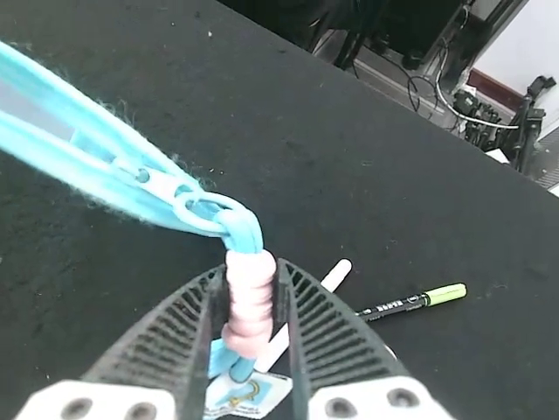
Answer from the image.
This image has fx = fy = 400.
Compute the depth of the green-capped pen at <410, 304> in camera coordinates.
0.326 metres
Determine the distance from the white pen at <334, 274> to the surface at <151, 247>.
0.151 metres
So how far away from us is the white pen at <334, 274> in this picture?
0.330 metres
quick q: the surface at <501, 328> under 0.7 metres from the cam?
yes
What depth would a depth sensor at the camera report for the surface at <203, 268>?
0.314 metres
